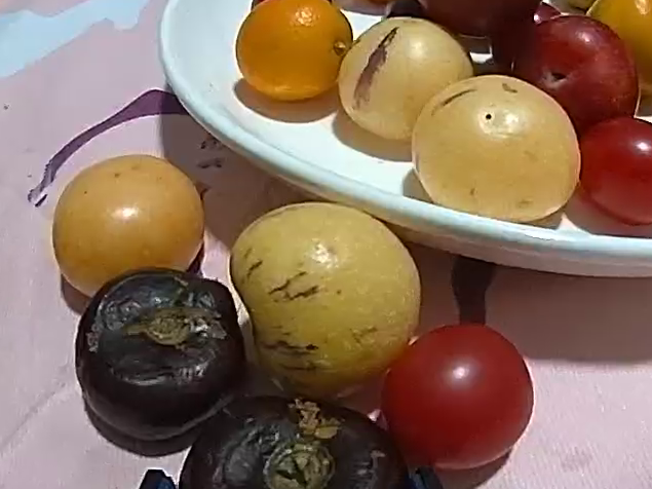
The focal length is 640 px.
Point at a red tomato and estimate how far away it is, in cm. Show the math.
Position in the image: (455, 399)
Edges: (382, 409), (531, 384)
Size in pixels = √((531 - 382)² + (409 - 384)²) = 151 px
Physical size ≈ 3.0 cm
Depth = focal length · physical size / size in pixels = 640 · 3.0 / 151 = 12.7 cm
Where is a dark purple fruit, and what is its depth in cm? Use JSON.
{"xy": [290, 487], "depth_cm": 11.2}
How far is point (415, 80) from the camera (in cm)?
16.2
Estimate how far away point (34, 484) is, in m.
0.138
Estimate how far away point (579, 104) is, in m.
0.152
